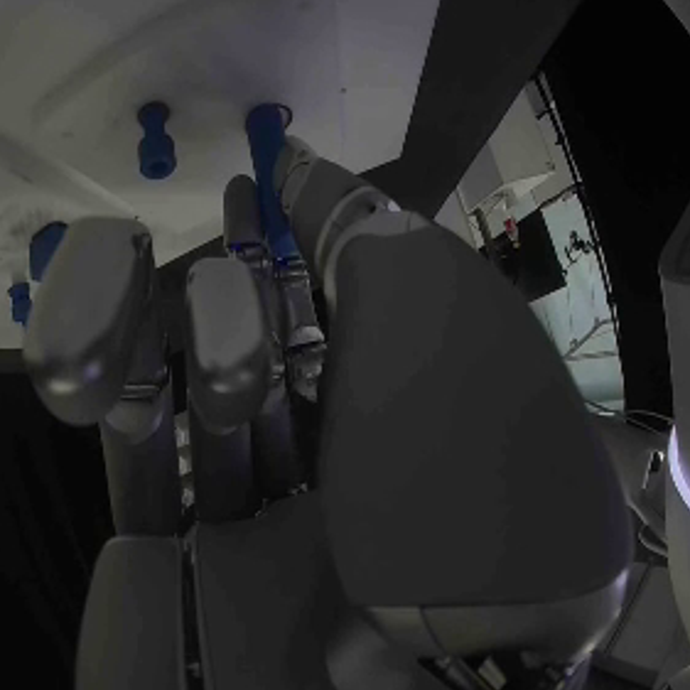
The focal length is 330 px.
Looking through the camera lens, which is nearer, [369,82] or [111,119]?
[111,119]

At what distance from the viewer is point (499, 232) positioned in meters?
1.601

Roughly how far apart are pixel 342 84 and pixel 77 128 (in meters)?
0.111

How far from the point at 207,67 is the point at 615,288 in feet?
4.365

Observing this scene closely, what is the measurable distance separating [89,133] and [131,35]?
41mm

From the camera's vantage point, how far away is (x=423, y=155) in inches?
9.83

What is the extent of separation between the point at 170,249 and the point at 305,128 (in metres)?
0.131

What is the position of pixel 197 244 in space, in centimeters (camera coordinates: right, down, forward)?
(-11.1, -5.8, 22.9)

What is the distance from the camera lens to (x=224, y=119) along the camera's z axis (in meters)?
0.119

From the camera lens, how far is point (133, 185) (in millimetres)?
131

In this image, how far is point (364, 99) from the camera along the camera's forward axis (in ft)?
0.482

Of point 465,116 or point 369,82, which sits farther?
point 465,116

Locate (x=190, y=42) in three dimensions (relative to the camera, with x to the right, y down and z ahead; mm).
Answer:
(-49, -73, 78)

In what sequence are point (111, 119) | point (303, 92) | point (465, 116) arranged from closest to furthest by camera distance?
point (111, 119), point (303, 92), point (465, 116)

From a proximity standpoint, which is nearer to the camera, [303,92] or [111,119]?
[111,119]

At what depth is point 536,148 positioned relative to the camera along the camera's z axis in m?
1.352

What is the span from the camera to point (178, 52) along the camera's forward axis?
0.080 meters

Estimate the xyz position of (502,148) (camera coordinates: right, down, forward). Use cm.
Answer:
(69.1, -67.6, 123.9)

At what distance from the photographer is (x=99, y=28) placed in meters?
0.059

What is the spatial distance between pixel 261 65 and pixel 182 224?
11.8 cm

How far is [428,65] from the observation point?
13.9cm

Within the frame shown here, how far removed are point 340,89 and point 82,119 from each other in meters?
0.108

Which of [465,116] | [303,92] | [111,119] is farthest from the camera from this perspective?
[465,116]
